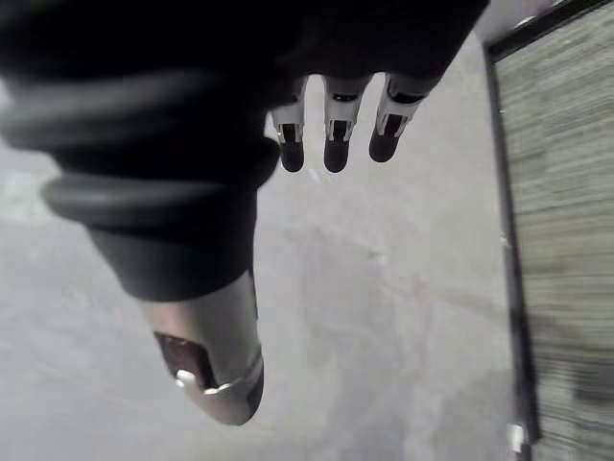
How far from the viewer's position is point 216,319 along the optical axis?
66mm

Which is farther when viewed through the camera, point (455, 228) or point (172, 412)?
point (455, 228)

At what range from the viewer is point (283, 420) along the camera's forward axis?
220 mm

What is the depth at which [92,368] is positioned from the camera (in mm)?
153

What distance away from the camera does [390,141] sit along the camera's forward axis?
0.476 ft

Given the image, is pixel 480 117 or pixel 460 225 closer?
pixel 460 225

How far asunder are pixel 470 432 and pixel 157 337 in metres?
0.49

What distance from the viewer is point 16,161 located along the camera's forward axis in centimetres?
14.4

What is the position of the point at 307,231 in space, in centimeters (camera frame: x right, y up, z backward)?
(0.7, 0.8, -25.7)

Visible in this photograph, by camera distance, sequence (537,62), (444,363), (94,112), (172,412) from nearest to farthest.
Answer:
(94,112) < (172,412) < (444,363) < (537,62)

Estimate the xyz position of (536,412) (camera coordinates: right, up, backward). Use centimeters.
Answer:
(41.9, -30.3, -50.1)

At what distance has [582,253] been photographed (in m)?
0.49

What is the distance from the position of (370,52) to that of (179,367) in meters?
0.09

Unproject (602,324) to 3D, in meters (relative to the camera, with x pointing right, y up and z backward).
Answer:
(0.494, -0.135, -0.459)

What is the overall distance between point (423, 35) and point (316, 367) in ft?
0.78

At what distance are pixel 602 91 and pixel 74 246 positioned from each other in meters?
0.80

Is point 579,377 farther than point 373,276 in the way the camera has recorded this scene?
Yes

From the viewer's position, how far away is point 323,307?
0.26m

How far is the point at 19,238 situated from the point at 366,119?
320mm

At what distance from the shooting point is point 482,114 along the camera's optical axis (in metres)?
0.57

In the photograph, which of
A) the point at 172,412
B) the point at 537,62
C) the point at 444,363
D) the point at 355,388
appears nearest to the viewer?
the point at 172,412

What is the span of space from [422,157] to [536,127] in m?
0.38

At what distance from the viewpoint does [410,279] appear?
0.35 meters
